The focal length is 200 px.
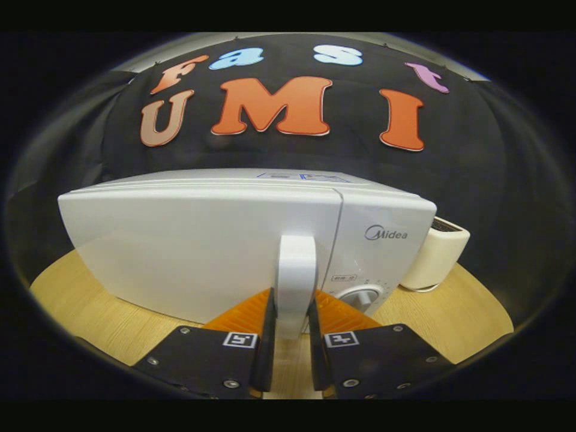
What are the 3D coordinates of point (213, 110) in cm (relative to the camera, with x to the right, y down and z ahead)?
(-26.6, -43.9, 57.1)

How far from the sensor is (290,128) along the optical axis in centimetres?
57.5

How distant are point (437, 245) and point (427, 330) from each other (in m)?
0.173

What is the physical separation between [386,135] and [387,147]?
0.168 ft

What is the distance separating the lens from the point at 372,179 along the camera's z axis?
1.970 feet

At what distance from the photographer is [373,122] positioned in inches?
21.14

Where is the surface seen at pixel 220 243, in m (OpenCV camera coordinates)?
(-0.049, 0.022, 0.135)

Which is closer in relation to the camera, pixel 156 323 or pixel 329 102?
pixel 156 323

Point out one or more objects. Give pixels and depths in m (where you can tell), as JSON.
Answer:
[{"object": "white microwave", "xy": [191, 240], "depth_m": 0.135}, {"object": "cream-coloured small appliance", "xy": [437, 255], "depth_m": 0.275}, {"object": "round dial", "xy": [362, 296]}, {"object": "white vertical door handle", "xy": [296, 264]}, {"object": "wooden table", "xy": [89, 312]}]

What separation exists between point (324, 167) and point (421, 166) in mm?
360

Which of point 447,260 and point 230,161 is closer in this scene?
point 447,260

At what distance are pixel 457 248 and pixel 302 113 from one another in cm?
60.4

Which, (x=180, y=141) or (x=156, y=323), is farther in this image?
(x=180, y=141)

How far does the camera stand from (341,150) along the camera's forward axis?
22.96 inches

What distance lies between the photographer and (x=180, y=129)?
0.603 metres

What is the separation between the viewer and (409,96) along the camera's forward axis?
47.6 cm

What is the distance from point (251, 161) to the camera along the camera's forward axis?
0.624 m

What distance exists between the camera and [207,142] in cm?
61.4
